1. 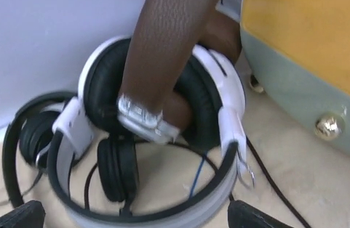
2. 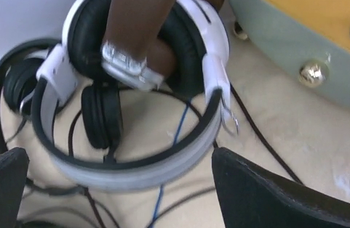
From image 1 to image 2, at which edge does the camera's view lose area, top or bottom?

top

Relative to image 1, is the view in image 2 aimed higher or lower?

lower

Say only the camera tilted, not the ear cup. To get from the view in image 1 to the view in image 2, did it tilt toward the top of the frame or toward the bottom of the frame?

toward the bottom of the frame

